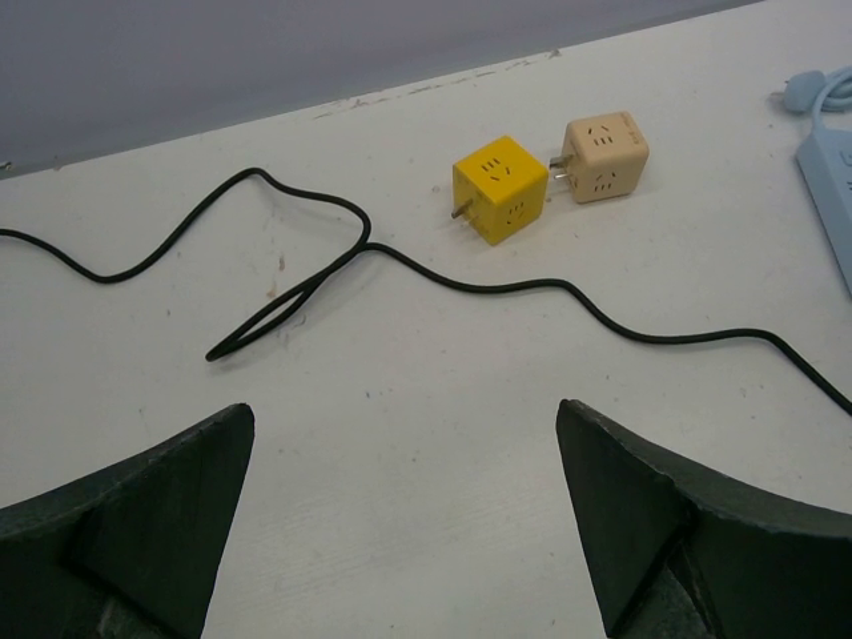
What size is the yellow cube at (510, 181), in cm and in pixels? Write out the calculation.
Actual size ≈ 7.8 cm
Edges: (463, 212), (539, 163)
Size in pixels = √((539 - 463)² + (212 - 163)²) = 90 px
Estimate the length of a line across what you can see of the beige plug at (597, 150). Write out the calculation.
Actual size ≈ 7.3 cm
Edges: (591, 117), (608, 198)
Size in pixels = √((608 - 591)² + (198 - 117)²) = 83 px
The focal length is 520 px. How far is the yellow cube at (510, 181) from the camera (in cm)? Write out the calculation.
Depth = focal length × actual size / size in pixels = 520 × 7.8 / 90 = 45.1 cm
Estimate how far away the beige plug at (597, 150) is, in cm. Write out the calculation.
Depth = focal length × actual size / size in pixels = 520 × 7.3 / 83 = 45.7 cm
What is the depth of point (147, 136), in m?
0.586
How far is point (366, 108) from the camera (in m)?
0.564
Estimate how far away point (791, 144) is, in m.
0.504
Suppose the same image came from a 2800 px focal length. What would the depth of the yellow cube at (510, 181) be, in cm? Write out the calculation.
Depth = focal length × actual size / size in pixels = 2800 × 7.8 / 90 = 242.7 cm
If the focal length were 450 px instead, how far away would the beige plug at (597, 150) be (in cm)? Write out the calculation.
Depth = focal length × actual size / size in pixels = 450 × 7.3 / 83 = 39.6 cm
